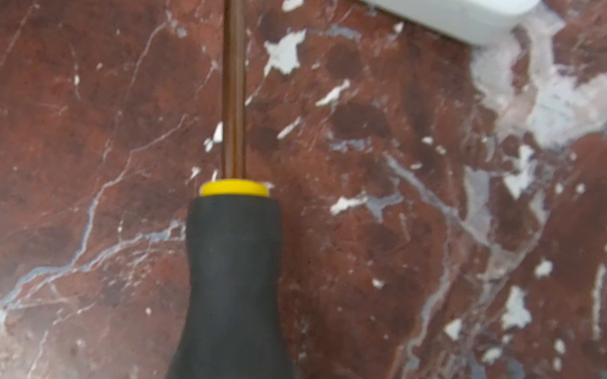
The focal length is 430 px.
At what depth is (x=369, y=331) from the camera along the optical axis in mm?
105

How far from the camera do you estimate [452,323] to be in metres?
0.11

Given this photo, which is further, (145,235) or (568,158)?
(568,158)

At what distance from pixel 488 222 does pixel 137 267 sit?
0.09 meters

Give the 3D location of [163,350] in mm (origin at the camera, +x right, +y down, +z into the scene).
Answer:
(-34, 36, 97)

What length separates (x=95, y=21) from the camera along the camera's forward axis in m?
0.11

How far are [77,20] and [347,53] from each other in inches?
2.90

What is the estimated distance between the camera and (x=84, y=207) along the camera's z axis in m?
0.10

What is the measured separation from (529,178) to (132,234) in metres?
0.10

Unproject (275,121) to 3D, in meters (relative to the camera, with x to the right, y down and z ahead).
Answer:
(-0.009, -0.016, 0.114)

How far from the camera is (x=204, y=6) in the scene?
118 millimetres

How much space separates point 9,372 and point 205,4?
0.10m

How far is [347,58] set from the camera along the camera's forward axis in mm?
121

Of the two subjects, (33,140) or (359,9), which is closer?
(33,140)

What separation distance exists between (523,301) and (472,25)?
0.205ft

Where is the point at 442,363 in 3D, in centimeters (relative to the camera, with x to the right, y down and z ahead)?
(3.1, 3.9, 10.7)

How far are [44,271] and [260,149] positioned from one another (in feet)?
0.20

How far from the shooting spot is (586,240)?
11.9cm

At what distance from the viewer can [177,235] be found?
0.10 m

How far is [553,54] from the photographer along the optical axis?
0.424 ft
